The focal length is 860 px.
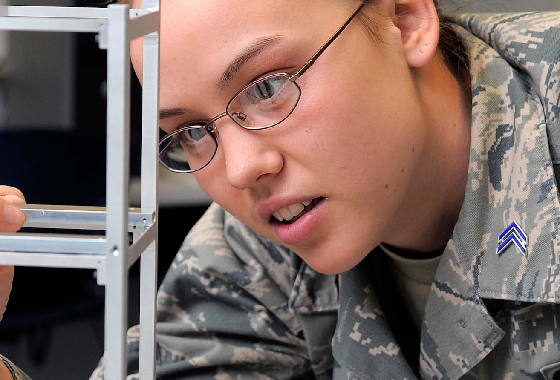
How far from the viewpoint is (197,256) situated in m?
1.17

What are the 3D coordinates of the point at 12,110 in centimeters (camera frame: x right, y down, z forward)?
(-89, -26, 283)

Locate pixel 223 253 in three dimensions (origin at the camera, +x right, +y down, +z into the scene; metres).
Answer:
(-0.08, 0.09, 1.17)

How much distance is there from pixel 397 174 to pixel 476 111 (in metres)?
0.15

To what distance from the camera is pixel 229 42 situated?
2.72ft

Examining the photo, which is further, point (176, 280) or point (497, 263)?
point (176, 280)

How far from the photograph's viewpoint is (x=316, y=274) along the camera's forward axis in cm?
114

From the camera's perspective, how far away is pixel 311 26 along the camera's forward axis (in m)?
0.87

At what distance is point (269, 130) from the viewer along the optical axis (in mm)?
857

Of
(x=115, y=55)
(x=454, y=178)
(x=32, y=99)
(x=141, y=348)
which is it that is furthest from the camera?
(x=32, y=99)

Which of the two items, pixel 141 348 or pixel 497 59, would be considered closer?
pixel 141 348

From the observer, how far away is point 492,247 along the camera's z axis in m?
0.98

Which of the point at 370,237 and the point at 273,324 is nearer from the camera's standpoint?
the point at 370,237

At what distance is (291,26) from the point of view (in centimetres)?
86

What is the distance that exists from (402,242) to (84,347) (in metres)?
2.17

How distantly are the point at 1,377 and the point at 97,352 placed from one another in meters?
2.25

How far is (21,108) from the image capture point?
2761 millimetres

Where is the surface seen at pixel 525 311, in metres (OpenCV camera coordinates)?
(0.27, 0.13, 0.98)

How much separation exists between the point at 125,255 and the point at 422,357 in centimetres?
54

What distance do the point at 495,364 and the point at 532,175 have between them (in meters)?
0.23

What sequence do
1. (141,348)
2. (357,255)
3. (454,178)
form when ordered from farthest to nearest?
(454,178) → (357,255) → (141,348)

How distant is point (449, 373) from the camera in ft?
3.36

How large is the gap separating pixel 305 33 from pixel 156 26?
196 mm
